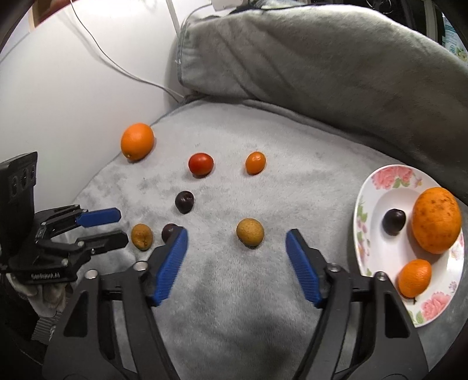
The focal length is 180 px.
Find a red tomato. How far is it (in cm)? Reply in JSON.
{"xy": [200, 162], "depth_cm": 22.7}
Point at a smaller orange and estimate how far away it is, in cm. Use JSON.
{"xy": [137, 141], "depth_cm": 27.6}
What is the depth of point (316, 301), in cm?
5.9
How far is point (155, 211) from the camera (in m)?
0.213
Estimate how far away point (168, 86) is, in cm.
37.0
